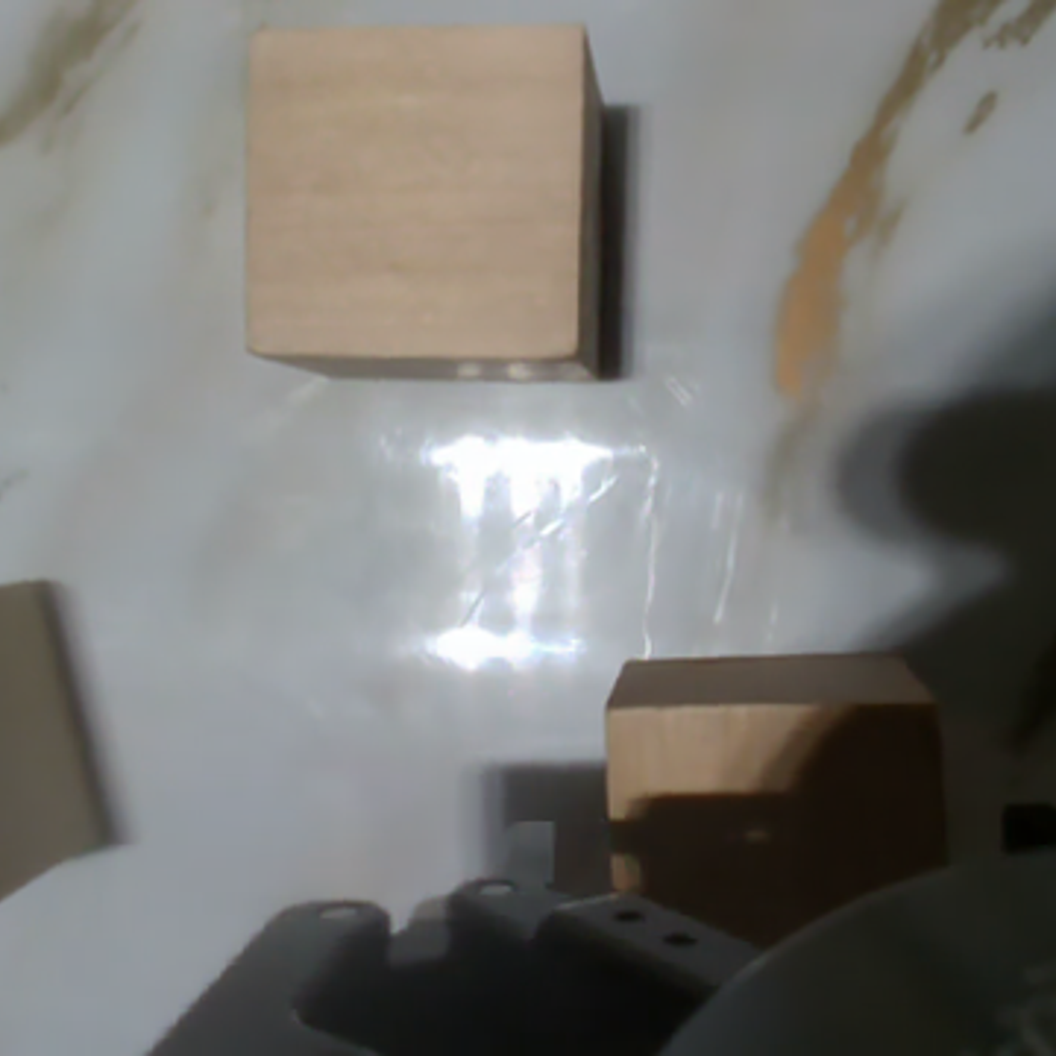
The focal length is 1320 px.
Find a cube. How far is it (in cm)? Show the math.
Pixel: (775, 749)
Opposite edges: (608, 805), (942, 794)
Size in the image = √((942 - 608)² + (805 - 794)²) = 334 px
Physical size ≈ 4.8 cm
Distance from the camera = focal length × physical size / size in the image = 1320 × 4.8 / 334 = 19.0 cm
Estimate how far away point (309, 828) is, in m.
0.249
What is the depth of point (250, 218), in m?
0.197
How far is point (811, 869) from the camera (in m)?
0.192
